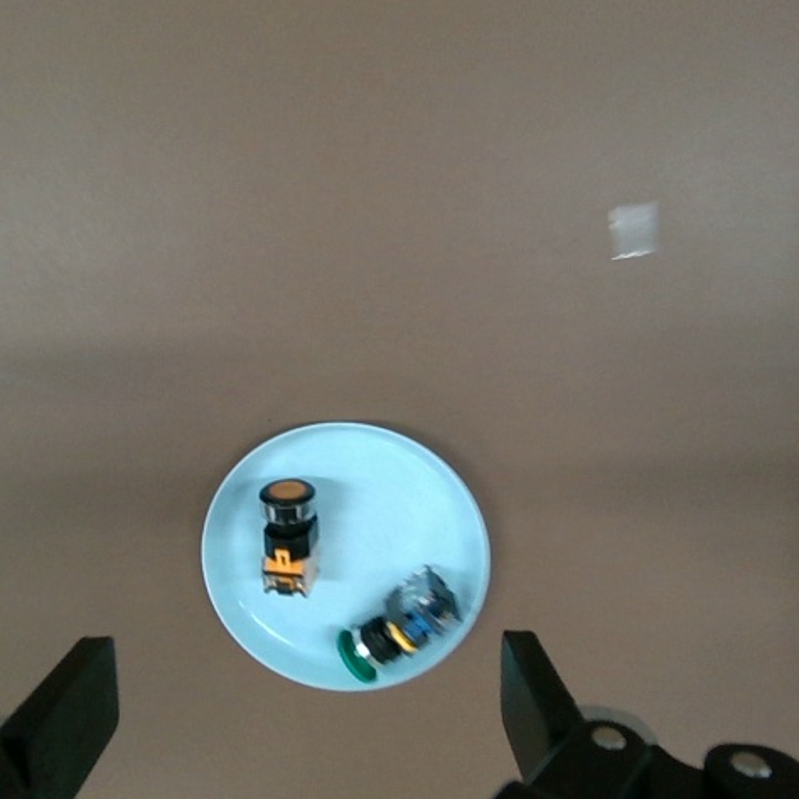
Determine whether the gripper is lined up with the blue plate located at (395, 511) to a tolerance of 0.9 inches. No.
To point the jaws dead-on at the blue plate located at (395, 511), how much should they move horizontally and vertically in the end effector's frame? Right by 1.5 inches, down by 1.3 inches.
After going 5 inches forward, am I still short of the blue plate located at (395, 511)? Yes.
